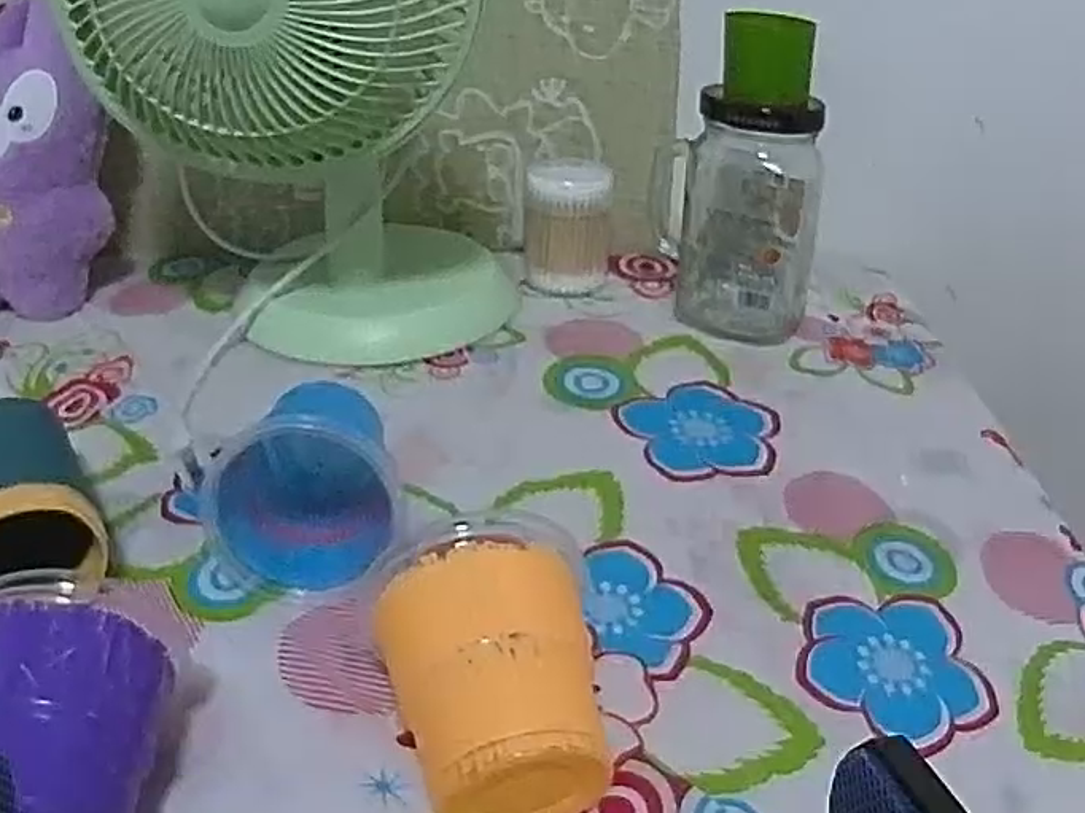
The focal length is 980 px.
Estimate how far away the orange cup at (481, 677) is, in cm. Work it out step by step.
True size ≈ 6.0 cm
Edge pixels: (393, 692), (591, 660)
Apparent size = √((591 − 393)² + (692 − 660)²) = 201 px
Distance from the camera = focal length × true size ÷ apparent size = 980 × 6.0 ÷ 201 = 29.3 cm
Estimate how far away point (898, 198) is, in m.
0.638
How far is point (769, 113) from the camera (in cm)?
48.0
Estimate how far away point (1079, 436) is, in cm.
72.7
